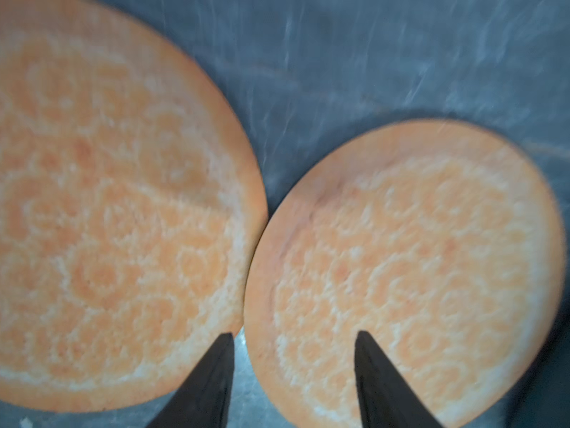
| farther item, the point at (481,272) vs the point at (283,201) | the point at (481,272) |
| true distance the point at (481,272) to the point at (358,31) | 6.4 in |
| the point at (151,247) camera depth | 5.3 in |
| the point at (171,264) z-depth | 5.4 in |
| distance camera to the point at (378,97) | 5.3 in |
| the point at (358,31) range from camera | 5.0 in |
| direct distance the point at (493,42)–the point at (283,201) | 5.8 in |
